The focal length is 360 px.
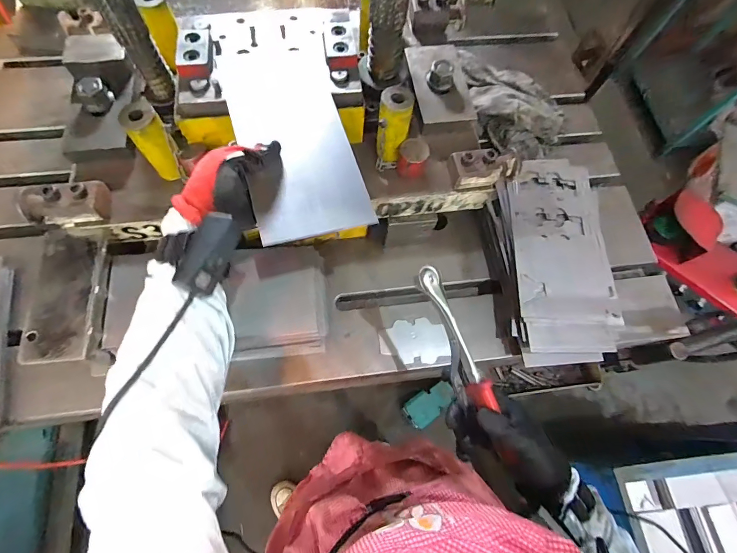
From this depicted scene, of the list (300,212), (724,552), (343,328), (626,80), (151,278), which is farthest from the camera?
(626,80)

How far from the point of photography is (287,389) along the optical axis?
20.03 inches

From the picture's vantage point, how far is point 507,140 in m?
0.689

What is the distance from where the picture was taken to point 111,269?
0.465 meters

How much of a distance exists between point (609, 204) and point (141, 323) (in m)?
0.776

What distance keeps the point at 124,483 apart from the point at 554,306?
0.531m

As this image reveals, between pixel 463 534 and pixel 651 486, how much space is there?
123.8 cm

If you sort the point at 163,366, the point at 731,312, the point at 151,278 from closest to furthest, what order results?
the point at 163,366 → the point at 151,278 → the point at 731,312

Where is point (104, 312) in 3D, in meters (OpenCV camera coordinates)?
(-0.324, 0.045, 0.446)

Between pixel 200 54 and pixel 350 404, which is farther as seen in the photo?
pixel 350 404

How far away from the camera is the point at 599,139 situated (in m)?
2.217

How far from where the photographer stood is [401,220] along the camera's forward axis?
1.773ft

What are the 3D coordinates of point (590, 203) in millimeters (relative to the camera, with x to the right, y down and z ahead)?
(363, -119, 592)

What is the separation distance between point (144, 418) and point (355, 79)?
16.75 inches

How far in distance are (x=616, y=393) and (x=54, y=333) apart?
1.931 metres

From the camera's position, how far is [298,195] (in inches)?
14.93

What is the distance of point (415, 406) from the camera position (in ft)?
4.178

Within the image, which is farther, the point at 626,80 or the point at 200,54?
the point at 626,80

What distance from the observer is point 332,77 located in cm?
45.1

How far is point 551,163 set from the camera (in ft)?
2.059

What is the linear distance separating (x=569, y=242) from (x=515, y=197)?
108mm

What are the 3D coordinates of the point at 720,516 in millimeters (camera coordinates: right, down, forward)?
(1006, 686, 1036)
